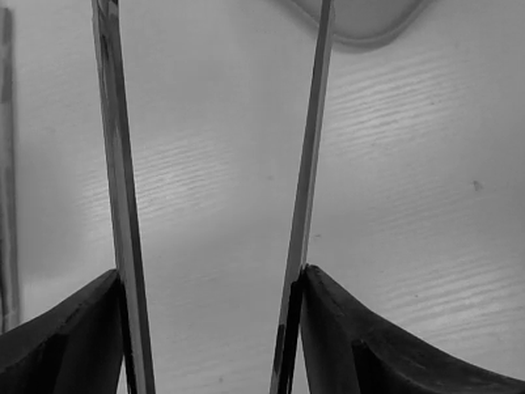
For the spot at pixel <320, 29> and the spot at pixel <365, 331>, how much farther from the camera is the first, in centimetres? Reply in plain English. Roughly 20.3 cm farther from the camera.
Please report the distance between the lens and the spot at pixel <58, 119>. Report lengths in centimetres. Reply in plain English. Somewhere near 31.6 cm.
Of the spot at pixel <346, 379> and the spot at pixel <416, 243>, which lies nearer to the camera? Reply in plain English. Looks like the spot at pixel <346, 379>.
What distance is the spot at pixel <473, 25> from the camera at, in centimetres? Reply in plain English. Close to 29.0 cm.
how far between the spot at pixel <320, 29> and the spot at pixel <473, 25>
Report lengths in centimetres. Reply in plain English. It comes to 8.3 cm.
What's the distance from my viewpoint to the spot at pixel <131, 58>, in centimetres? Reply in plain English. Approximately 31.0 cm.
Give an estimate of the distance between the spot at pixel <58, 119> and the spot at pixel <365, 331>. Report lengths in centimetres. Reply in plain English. About 27.6 cm.
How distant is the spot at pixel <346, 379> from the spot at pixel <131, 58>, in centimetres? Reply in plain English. It's about 26.9 cm.
